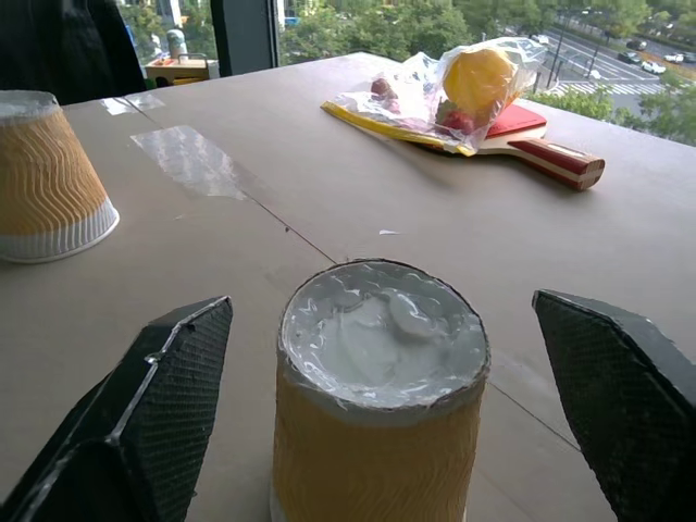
**Question:** Looking at this photo, is the surface at <148, 133> or the surface at <427, 236> farther from where the picture was taken? Answer in a sentence.
**Answer:** Out of the surface at <148, 133> and the surface at <427, 236>, the one further from the camera is the surface at <148, 133>.

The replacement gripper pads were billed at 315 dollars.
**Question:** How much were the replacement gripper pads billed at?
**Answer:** 315 dollars

**Question:** which is deeper the surface at <89, 336> or the cup near <375, 404>
Answer in a sentence.
**Answer:** Between the surface at <89, 336> and the cup near <375, 404>, the one lying at greater depth is the surface at <89, 336>.

**Question:** In this photo, does the surface at <154, 362> lie less than 0.03 m from the point the shot was taken from? (Y/N)
**Answer:** N

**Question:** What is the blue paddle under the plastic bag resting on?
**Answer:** The paddle is actually red, not blue, and it is resting on the table.

**Question:** Tell me the distance from the viewpoint to the surface at <147, 198>. (in metres) Answer in a sentence.
**Answer:** The camera sees the surface at <147, 198> at a depth of 0.341 m.

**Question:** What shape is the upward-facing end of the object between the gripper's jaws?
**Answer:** It is round.

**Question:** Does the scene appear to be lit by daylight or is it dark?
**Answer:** It appears to be lit by daylight.

